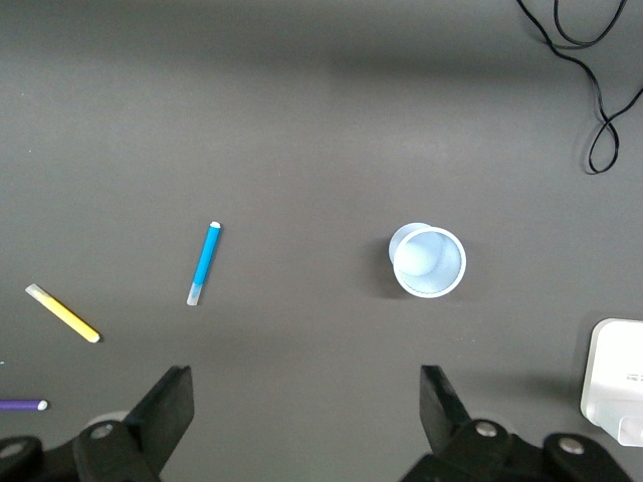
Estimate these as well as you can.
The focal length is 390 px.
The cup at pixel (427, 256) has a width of 9 cm.
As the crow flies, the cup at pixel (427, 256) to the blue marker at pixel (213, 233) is 31 cm.
